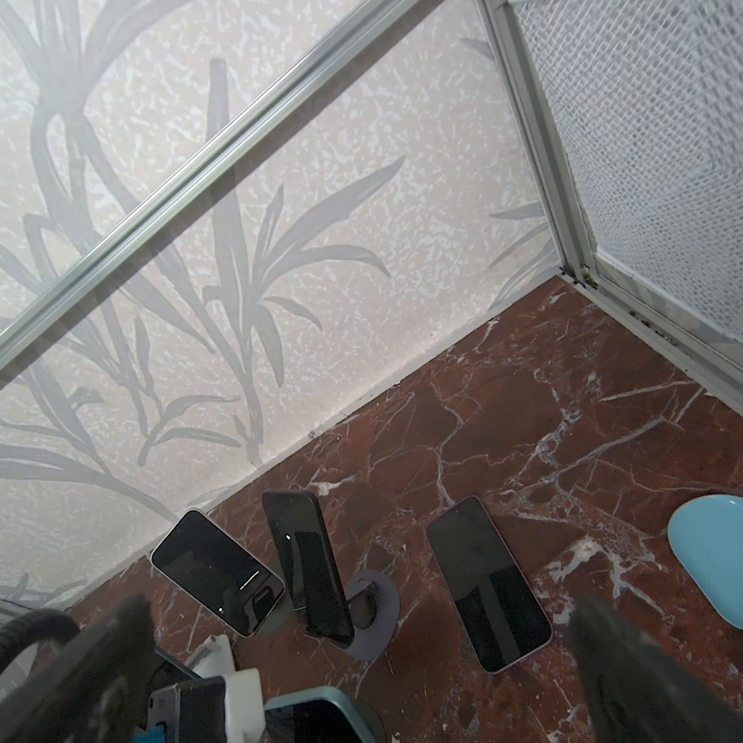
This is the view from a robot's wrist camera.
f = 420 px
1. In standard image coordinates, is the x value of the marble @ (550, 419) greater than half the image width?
Yes.
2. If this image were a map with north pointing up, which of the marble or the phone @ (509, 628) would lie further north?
The marble.
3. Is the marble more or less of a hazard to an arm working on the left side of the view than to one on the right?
Less.
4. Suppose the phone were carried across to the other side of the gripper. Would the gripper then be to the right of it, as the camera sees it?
Yes.
